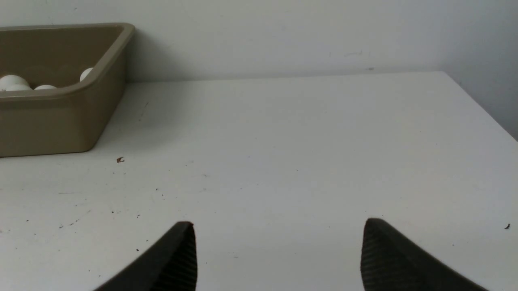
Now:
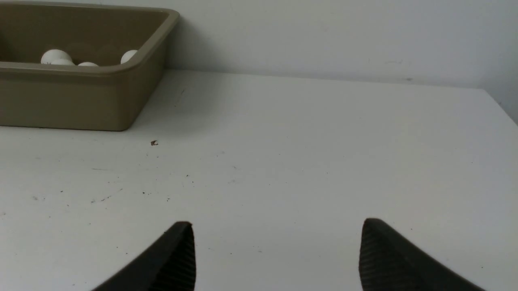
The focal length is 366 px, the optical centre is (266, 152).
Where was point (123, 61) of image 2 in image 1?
[80, 80]
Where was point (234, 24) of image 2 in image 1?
[192, 32]
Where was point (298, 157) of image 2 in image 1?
[267, 158]
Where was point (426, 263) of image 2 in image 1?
on the gripper
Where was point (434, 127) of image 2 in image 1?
[398, 113]
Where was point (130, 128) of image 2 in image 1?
[94, 148]
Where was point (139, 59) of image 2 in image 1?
[95, 76]
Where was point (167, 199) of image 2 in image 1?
[138, 216]
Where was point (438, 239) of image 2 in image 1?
[409, 222]
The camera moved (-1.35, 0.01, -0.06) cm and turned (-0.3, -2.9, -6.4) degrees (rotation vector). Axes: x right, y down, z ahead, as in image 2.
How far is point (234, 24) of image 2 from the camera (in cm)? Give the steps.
Match in image 1: (192, 32)
Lens distortion: small
Without the rotation = (192, 32) rotated by (0.3, 2.9, 6.4) degrees = (225, 24)
Disparity in x = 225 - 234 = -9 px, too small to triangulate
Depth: about 54.9 cm
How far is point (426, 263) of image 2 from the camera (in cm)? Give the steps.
Match in image 1: it moves with the camera, so can't triangulate
Depth: about 8.8 cm
